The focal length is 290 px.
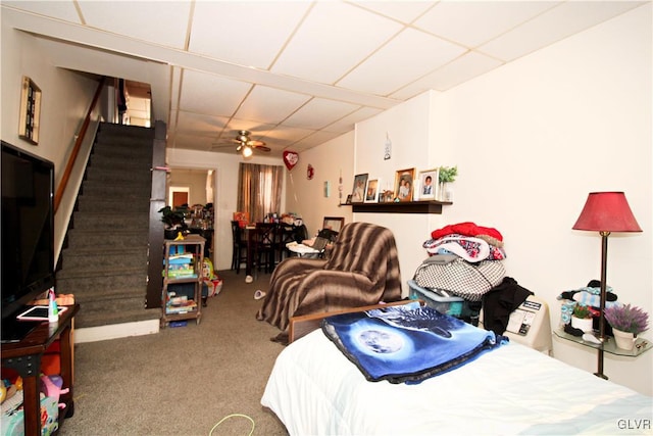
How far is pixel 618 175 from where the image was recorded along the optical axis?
1651mm

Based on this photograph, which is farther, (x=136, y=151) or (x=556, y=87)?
(x=136, y=151)

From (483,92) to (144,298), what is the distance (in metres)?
3.65

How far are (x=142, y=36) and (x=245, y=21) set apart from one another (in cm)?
76

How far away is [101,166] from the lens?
388 cm

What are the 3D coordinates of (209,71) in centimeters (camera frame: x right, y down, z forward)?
(-97, -122, 243)

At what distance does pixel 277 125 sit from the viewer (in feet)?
12.8

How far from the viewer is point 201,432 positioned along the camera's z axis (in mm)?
1583

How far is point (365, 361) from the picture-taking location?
1.16 m

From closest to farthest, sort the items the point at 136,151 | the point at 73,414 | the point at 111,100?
the point at 73,414 < the point at 136,151 < the point at 111,100

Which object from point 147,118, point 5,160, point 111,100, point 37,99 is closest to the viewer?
point 5,160

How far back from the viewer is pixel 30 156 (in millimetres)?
1461

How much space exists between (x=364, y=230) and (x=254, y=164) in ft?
11.5

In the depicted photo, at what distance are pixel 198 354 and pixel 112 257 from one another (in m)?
1.56

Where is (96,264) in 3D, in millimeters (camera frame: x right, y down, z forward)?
(-2395, 489, 3031)

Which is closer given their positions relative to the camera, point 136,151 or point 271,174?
point 136,151

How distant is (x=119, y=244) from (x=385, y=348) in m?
3.28

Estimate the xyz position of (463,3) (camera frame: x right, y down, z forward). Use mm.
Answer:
(742, -1158, 1574)

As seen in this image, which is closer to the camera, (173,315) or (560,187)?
(560,187)

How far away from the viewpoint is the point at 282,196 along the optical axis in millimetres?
6316

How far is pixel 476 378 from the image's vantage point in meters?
1.14

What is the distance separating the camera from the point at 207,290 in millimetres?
3787

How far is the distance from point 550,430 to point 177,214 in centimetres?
316
